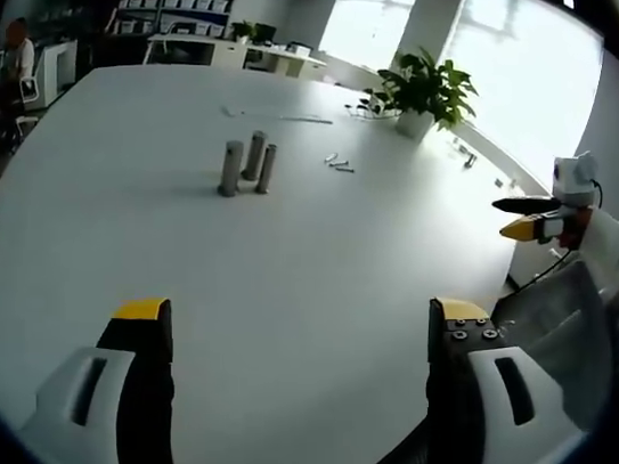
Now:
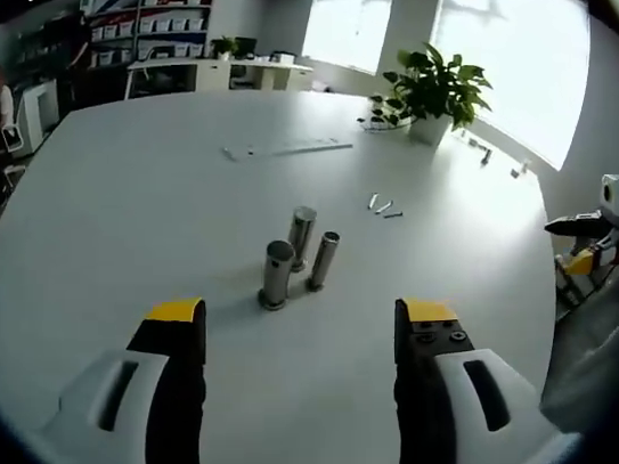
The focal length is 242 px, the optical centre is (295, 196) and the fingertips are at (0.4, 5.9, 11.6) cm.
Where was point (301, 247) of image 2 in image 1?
[255, 161]
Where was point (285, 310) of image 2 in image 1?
[235, 199]
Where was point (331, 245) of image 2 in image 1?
[271, 152]
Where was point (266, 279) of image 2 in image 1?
[223, 175]
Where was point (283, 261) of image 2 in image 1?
[235, 151]
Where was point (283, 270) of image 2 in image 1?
[235, 162]
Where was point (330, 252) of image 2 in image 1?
[270, 157]
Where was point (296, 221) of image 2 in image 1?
[253, 138]
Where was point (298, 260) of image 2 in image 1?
[251, 171]
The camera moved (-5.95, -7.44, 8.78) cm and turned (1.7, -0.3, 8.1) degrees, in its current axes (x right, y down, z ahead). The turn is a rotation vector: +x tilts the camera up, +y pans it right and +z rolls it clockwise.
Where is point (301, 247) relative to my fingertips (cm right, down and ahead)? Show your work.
Same point in image 1: (255, 161)
Lens distortion: small
Corrected for the turn = (255, 161) rotated by (-1.7, 0.3, -8.1) degrees = (252, 174)
Disparity in y = 174 - 247 = -73 px
Pixels from centre = 174 - 196 = -22 px
Depth = (focal length * move down - pixels from centre * move ahead) / disparity = (242 * (-7.44) - (-22) * 8.78) / (-73) = (-1800.48 - (-193.16)) / (-73) = -1607.32 / (-73) = 22.0 cm
Right of the camera = (x - centre x) * depth / focal length = (301 - 295) * 22.0 / 242 = 0.5 cm
Down from the camera = (y - centre y) * depth / focal length = (247 - 196) * 22.0 / 242 = 4.6 cm
Offset = (right, down, depth) - fingertips = (0.5, 4.6, 22.0) - (0.4, 5.9, 11.6) = (0.1, -1.3, 10.4) cm
Between the fingers? no
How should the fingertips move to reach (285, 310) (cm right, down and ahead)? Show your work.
Same point in image 1: (235, 199)
Lens distortion: too large to triangulate
Depth ~ 18.8 cm
Right of the camera ~ -0.8 cm
Down from the camera ~ 9.6 cm
Offset = (right, down, depth) - fingertips = (-0.8, 9.6, 18.8) - (0.4, 5.9, 11.6) = (-1.2, 3.7, 7.2) cm
Between the fingers? no
